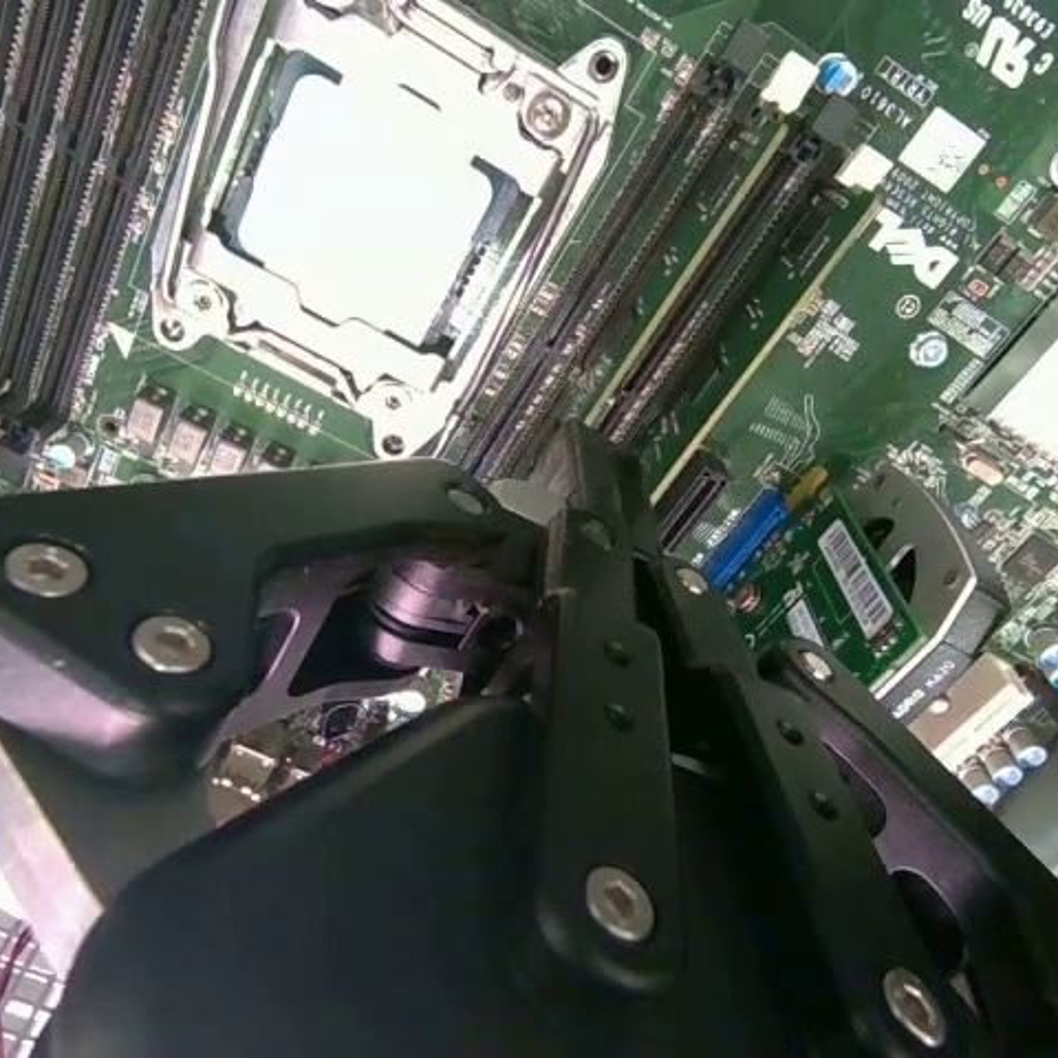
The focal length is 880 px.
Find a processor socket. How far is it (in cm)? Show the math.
Pixel: (404, 166)
Endpoints: (230, 111), (540, 269)
Apparent size = √((540 - 230)² + (269 - 111)²) = 348 px
Real size ≈ 6.9 cm
Distance from the camera = focal length × real size / apparent size = 880 × 6.9 / 348 = 17.4 cm
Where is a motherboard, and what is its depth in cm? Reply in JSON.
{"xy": [882, 270], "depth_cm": 18.6}
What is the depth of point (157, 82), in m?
0.171
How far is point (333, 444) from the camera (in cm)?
21.2
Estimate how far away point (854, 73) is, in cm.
16.1
